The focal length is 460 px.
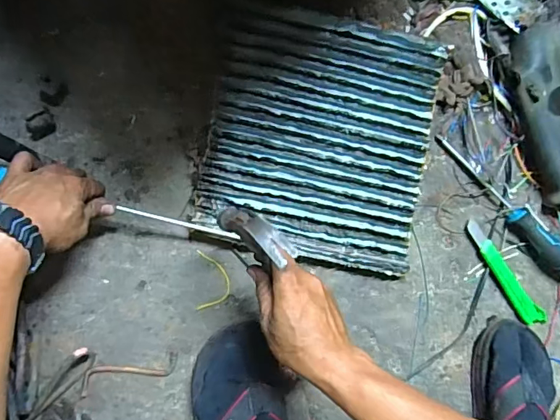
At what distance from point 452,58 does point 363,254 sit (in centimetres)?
29.0

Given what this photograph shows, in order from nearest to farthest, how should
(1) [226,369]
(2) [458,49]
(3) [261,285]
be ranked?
(3) [261,285] < (1) [226,369] < (2) [458,49]

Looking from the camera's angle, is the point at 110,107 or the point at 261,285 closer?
the point at 261,285

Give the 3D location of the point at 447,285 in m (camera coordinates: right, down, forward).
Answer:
(0.226, 0.101, 0.629)

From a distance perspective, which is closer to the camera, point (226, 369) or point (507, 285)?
point (226, 369)

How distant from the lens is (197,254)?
0.58 meters

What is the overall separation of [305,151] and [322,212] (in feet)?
0.26

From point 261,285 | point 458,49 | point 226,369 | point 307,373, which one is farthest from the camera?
point 458,49

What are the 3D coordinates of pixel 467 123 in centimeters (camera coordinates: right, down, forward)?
(25.9, -12.0, 64.3)

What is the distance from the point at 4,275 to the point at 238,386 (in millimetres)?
285

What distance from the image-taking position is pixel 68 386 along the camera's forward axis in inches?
21.45

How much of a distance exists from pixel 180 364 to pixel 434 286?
13.64 inches

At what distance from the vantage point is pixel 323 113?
0.58 m

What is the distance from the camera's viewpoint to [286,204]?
57.4cm

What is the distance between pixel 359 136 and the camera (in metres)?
0.59

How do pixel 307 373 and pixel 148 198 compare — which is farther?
pixel 148 198

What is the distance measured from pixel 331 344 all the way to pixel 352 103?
308mm

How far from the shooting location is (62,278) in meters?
0.56

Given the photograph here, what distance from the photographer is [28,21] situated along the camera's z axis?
56.3cm

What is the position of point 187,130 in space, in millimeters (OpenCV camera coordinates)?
(-117, -101, 580)

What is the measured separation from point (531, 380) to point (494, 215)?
0.699 feet

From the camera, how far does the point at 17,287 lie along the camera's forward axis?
1.241 feet

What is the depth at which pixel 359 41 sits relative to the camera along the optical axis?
22.91 inches
